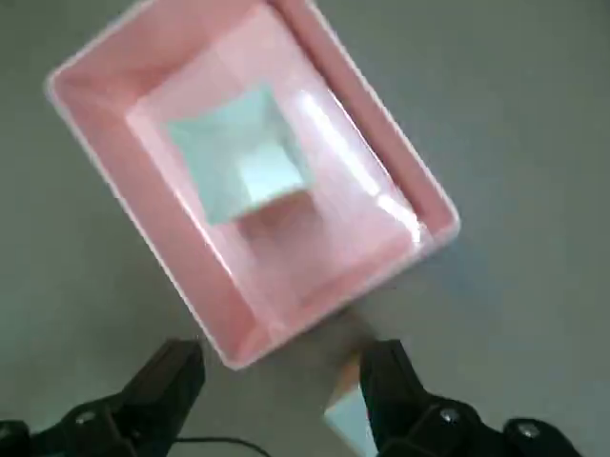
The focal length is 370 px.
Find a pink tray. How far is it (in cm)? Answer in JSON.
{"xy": [138, 78], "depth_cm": 39.8}
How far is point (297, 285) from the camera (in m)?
0.42
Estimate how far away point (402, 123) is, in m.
0.40
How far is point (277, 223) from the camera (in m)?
0.42
